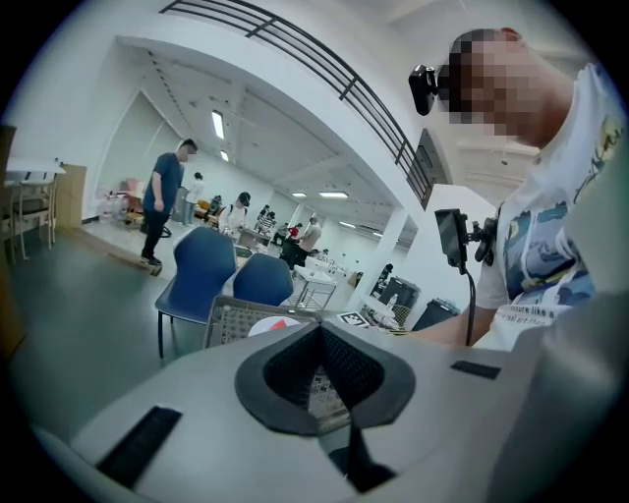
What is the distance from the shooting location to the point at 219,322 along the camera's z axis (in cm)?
50.1

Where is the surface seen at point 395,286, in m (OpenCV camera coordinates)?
(1.511, 0.695, 2.610)

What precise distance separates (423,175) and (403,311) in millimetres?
3385

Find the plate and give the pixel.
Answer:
[274,324]

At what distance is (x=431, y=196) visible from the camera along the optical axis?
3190 millimetres

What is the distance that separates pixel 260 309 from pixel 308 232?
329.8 centimetres

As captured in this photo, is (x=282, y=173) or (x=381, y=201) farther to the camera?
(x=282, y=173)

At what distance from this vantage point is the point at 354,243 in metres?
6.93

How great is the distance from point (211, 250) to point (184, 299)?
38.4cm

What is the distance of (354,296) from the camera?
3036 millimetres

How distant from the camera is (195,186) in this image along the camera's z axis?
3.31m

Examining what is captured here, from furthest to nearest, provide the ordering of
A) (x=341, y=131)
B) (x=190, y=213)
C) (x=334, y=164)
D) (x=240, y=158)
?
(x=240, y=158)
(x=190, y=213)
(x=334, y=164)
(x=341, y=131)

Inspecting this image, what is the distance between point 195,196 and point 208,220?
1.46 m

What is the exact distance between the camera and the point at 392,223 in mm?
2923

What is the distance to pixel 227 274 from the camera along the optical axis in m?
0.99

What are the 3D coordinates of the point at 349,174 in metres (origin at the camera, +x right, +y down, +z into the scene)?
(0.726, -1.686, 3.045)

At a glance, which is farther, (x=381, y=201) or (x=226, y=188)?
(x=226, y=188)

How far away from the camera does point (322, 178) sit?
3.96 meters
